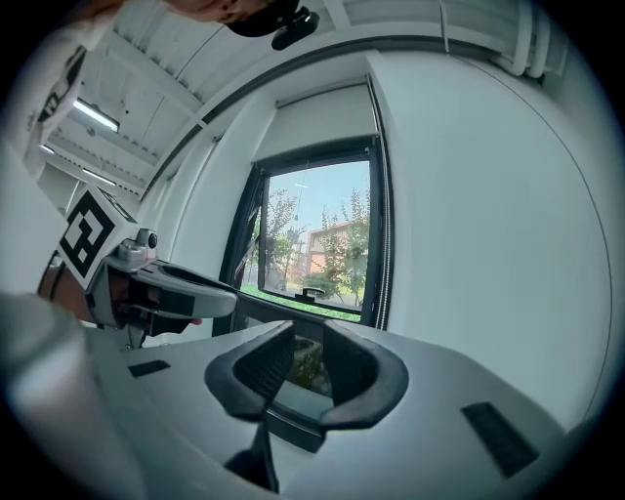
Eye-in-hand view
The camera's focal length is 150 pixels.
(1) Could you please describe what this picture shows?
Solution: A fisheye view from a gripper with dark jaws looks towards a dark-framed window in a white-walled room, with trees and a building outside and another device bearing a black-and-white marker to the left.
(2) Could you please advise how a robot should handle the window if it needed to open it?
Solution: Gently, by its handle.
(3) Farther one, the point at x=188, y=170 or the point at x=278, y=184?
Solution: point at x=188, y=170
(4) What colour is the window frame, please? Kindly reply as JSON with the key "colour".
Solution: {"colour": "black"}
